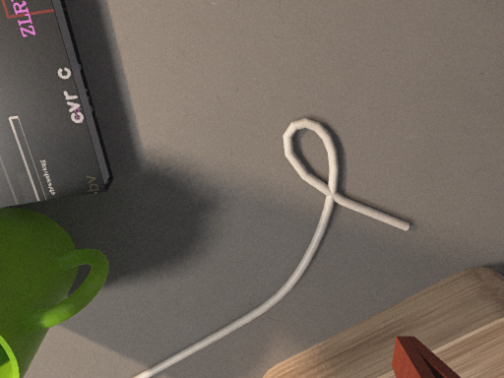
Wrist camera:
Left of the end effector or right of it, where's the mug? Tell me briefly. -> I'd say left.
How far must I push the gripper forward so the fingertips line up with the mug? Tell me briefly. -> 5.6 in from the fingertips.
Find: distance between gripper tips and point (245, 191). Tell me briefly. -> I estimate 8.2 in.
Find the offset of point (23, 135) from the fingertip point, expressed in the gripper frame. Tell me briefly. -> To get to point (23, 135): 4.4 in to the left, 0.1 in up and 6.9 in forward.
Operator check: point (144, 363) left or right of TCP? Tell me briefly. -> Left for point (144, 363).
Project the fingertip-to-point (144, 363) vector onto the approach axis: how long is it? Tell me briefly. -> Roughly 8.0 in.
